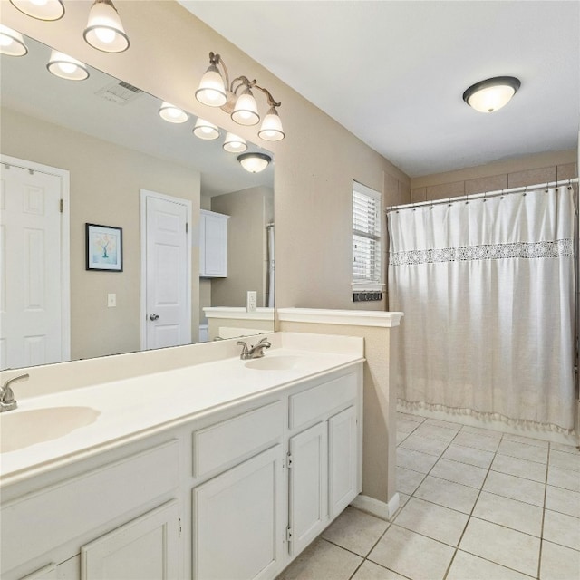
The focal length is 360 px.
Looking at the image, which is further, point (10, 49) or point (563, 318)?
point (563, 318)

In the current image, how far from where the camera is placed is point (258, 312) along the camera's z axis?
7.13 feet

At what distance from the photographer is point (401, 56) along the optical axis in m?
2.09

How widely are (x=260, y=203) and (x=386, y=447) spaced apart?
1529mm

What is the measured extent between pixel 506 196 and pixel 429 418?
79.9 inches

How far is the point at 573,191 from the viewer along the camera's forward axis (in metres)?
2.73

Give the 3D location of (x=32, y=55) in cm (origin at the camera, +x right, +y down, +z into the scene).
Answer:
(-88, -80, 124)

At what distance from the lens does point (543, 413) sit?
2.85 meters

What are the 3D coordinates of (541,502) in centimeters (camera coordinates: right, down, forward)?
(138, 116, 199)

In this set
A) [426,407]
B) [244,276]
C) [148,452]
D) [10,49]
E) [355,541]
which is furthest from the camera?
[426,407]

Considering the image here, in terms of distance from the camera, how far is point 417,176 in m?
4.21

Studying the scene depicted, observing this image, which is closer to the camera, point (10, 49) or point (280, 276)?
point (10, 49)

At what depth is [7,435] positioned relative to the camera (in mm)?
1029

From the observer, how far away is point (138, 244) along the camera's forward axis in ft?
5.09

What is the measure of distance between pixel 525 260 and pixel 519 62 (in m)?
1.44

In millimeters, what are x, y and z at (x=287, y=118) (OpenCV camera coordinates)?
(-15, -1124, 2383)

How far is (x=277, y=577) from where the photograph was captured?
58.1 inches

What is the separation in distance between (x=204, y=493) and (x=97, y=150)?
1300mm

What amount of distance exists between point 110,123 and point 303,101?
1.47 m

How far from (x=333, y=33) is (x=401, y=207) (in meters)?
1.90

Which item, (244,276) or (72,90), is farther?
(244,276)

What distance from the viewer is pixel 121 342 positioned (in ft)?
4.84

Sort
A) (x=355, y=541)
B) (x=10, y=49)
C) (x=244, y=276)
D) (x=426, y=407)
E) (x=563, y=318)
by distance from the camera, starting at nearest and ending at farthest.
(x=10, y=49), (x=355, y=541), (x=244, y=276), (x=563, y=318), (x=426, y=407)
